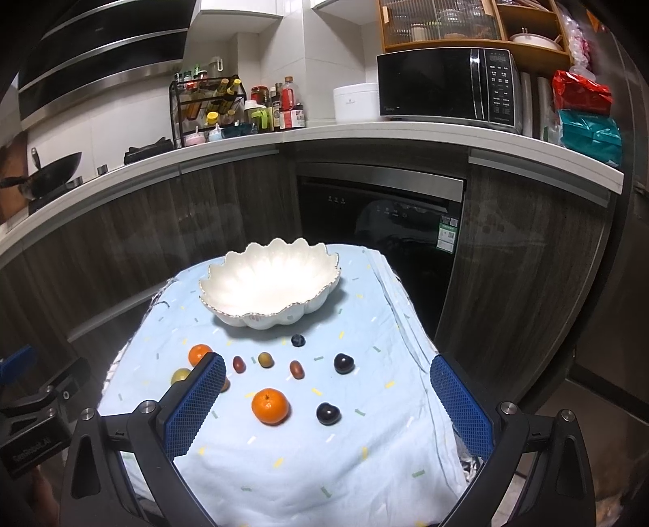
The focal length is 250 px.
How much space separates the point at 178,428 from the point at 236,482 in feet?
0.76

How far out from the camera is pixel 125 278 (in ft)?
1.92

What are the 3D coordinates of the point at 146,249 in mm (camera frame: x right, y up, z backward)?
(-545, 93, -611)

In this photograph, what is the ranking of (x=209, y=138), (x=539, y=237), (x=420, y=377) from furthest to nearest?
(x=209, y=138) → (x=539, y=237) → (x=420, y=377)

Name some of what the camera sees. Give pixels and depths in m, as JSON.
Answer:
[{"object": "white scalloped bowl", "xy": [269, 284], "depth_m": 0.547}, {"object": "light blue cloth", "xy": [308, 466], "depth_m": 0.218}, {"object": "dark plum", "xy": [328, 414], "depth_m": 0.265}]

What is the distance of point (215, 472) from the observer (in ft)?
0.68

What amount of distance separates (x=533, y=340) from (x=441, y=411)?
1.264 feet

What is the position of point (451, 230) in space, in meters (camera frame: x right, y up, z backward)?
(0.280, 0.112, -0.507)

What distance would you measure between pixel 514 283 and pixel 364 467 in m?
0.47

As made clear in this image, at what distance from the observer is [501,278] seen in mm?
451

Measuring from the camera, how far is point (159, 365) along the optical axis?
34.8cm

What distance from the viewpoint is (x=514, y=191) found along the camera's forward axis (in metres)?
0.36

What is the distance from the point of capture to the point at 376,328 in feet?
1.34

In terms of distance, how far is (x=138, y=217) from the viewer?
55.8 cm

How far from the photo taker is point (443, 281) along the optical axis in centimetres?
58.2

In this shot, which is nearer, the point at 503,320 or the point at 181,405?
the point at 181,405

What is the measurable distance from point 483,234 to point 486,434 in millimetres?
507

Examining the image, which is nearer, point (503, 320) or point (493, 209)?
point (493, 209)
